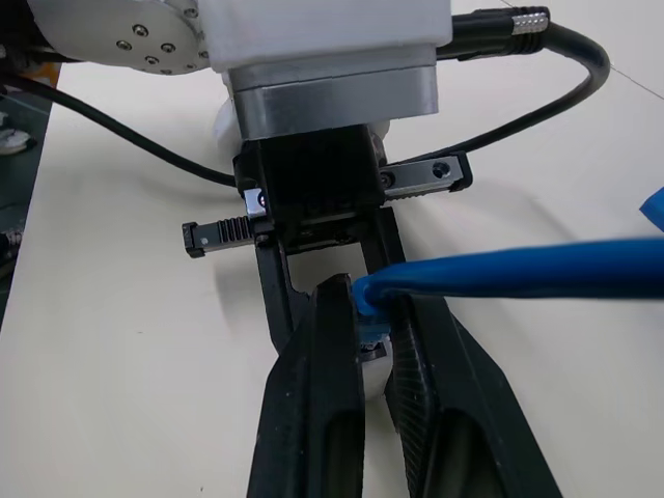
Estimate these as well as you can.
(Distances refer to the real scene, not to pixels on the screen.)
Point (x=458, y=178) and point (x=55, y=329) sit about 174 mm from each other.
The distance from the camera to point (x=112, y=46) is 151 mm.
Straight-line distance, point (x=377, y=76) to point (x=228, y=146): 77 mm.
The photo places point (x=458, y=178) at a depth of 136 mm.
